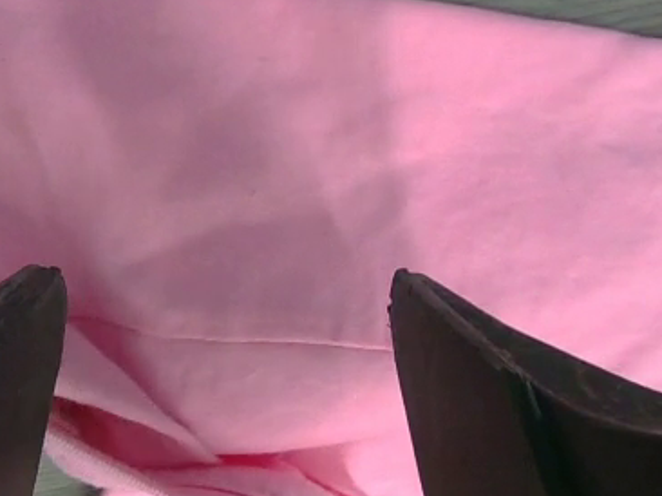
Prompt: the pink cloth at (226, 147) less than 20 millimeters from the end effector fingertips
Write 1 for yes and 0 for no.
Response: 0

